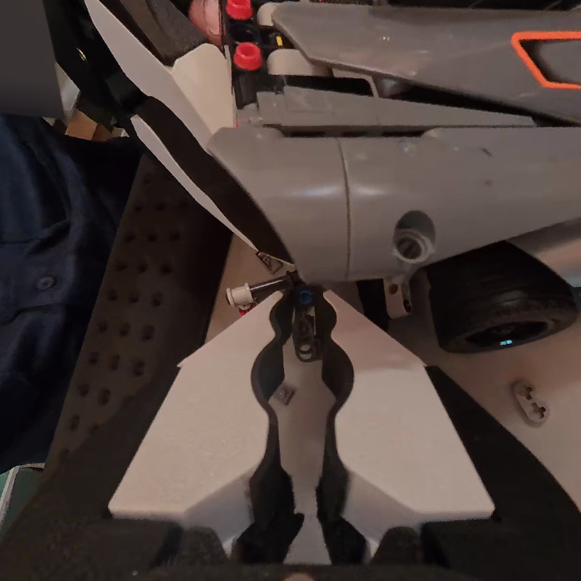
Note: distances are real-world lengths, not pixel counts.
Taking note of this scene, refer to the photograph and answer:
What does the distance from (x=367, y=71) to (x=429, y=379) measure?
6.5 centimetres

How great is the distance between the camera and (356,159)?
7.0 cm

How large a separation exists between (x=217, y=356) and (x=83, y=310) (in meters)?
0.25

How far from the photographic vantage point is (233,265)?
0.24m

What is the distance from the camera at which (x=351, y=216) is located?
0.07 m

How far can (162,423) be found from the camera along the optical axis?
0.08 meters

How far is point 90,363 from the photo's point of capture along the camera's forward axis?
0.26m

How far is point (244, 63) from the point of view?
0.287ft

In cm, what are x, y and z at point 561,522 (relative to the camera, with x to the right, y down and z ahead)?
(4.3, 3.7, 5.7)

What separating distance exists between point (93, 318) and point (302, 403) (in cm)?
16.7

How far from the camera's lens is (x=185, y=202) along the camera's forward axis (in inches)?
10.13

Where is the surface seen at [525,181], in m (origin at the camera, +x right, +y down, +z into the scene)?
(0.043, -0.020, 0.072)

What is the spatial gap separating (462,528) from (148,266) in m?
0.24

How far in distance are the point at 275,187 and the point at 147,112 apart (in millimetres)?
124

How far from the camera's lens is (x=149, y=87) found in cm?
13.7

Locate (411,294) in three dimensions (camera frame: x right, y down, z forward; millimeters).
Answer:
(56, 3, 177)

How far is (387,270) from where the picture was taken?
3.01 inches

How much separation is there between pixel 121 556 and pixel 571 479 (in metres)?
0.14
